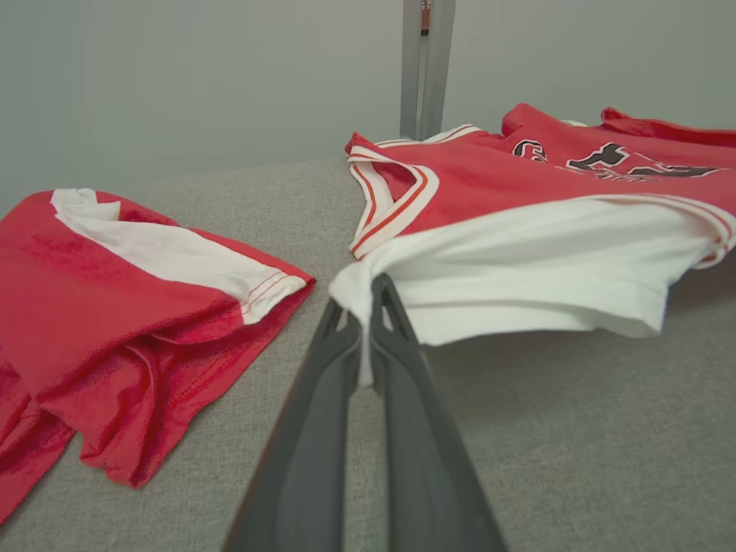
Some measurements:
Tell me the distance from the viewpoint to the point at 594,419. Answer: From the viewpoint of this photo, the point at 594,419 is 7.1 inches away.
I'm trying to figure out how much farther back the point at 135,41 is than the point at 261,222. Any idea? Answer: The depth offset of the point at 135,41 relative to the point at 261,222 is 8.8 inches.
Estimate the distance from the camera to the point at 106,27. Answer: Along the camera's viewing axis, the point at 106,27 is 19.6 inches out.
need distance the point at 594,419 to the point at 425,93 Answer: The real-world distance between the point at 594,419 and the point at 425,93 is approximately 24.2 inches.
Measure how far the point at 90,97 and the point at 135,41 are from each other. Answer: The vector from the point at 90,97 to the point at 135,41 has a length of 4.8 inches.
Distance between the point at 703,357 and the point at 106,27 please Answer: The point at 703,357 and the point at 106,27 sit about 29.3 inches from each other.
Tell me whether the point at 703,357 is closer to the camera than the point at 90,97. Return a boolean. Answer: true
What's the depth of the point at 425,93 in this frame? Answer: The depth at the point at 425,93 is 25.7 inches.
